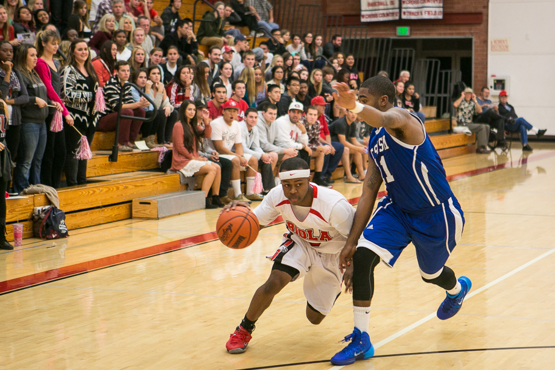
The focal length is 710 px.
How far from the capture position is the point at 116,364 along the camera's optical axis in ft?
12.7

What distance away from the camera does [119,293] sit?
5.47 metres

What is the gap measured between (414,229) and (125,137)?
21.6 ft

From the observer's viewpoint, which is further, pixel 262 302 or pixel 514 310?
pixel 514 310

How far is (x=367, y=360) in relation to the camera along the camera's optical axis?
3.95 meters

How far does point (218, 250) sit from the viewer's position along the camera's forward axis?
7.11 m

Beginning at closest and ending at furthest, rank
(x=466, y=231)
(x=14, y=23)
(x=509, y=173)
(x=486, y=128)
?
(x=466, y=231)
(x=14, y=23)
(x=509, y=173)
(x=486, y=128)

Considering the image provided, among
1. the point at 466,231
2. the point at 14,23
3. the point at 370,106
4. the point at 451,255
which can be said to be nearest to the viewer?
the point at 370,106

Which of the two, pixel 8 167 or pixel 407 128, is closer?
pixel 407 128

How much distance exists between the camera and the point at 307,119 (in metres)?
11.4

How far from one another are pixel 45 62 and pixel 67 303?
375 cm

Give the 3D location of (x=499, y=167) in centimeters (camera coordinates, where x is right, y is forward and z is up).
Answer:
(455, 1456, 36)

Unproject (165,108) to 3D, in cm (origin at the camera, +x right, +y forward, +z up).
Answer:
(-161, 1015, 110)

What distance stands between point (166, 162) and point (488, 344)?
6505 mm

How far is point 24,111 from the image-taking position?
752 cm

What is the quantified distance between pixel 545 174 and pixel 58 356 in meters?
11.2

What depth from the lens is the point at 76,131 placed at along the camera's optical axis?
830 centimetres

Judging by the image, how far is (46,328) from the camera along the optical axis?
15.0ft

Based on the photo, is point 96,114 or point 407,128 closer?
point 407,128

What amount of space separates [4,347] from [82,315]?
0.71 metres

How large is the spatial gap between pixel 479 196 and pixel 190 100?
4.48m

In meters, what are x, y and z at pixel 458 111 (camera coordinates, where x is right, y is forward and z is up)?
(4.60, 18.05, 1.87)

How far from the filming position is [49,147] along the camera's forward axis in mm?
7952
